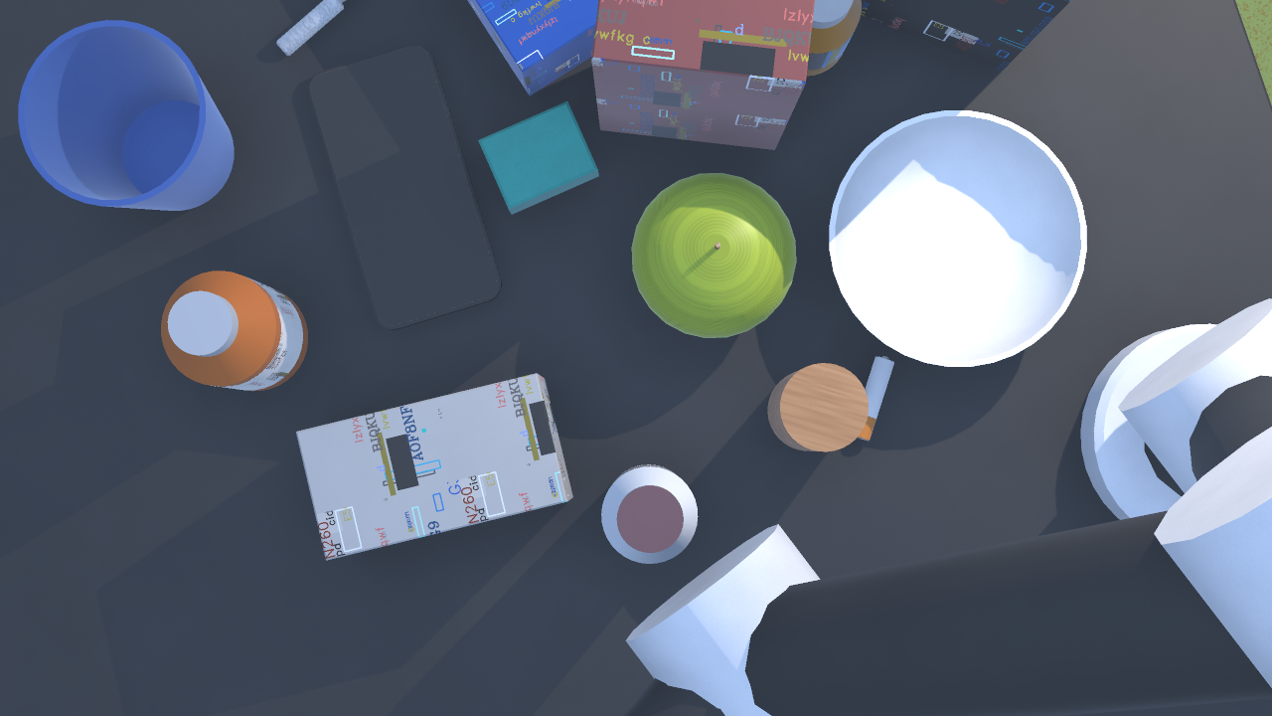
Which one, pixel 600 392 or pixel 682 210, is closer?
pixel 682 210

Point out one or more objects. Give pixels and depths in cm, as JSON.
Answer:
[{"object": "box", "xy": [701, 68], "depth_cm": 76.1}, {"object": "battery", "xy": [875, 392], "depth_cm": 91.7}]

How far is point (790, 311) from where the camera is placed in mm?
930

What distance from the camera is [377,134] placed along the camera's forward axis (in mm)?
927

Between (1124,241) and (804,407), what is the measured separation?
21.6 cm

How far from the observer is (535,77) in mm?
901

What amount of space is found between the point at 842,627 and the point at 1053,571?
11.5 cm

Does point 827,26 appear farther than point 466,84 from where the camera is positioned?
No

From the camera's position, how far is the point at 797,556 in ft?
2.607

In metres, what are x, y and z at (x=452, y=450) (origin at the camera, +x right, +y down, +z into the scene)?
(-0.090, 0.045, 0.853)

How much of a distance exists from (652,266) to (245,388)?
0.711ft

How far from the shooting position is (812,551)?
0.924m

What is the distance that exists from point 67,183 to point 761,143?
1.147ft

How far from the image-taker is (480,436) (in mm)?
853

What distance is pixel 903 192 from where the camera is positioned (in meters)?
0.928

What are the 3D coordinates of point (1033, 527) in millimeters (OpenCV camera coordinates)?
(210, 90, 924)

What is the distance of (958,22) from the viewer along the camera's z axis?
883 mm
